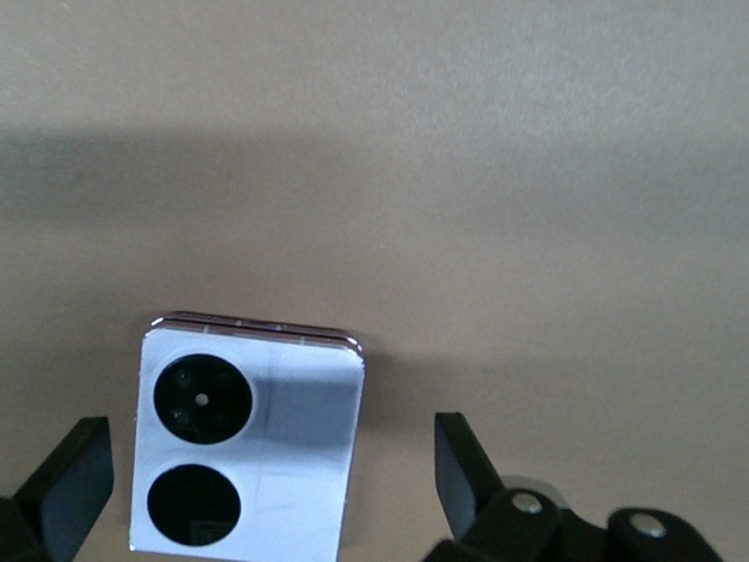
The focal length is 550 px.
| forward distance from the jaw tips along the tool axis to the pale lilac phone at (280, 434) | 1.6 cm. |
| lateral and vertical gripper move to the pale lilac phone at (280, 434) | Right by 0.1 cm and down by 1.2 cm. |
